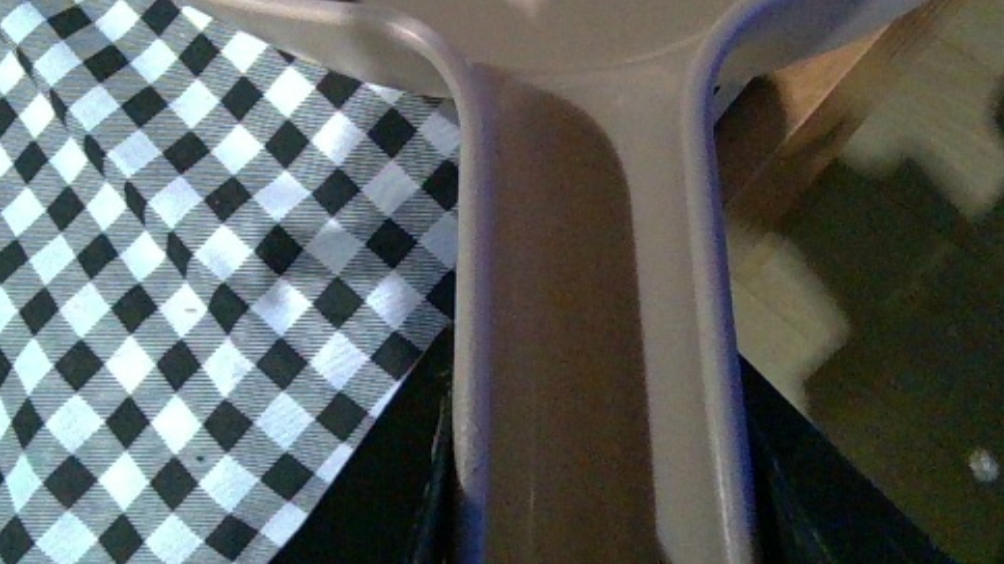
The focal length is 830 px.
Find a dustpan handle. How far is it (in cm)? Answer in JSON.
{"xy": [596, 363], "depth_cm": 9.3}
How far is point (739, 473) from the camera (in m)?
0.075
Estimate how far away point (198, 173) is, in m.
0.218
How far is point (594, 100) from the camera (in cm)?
11.0
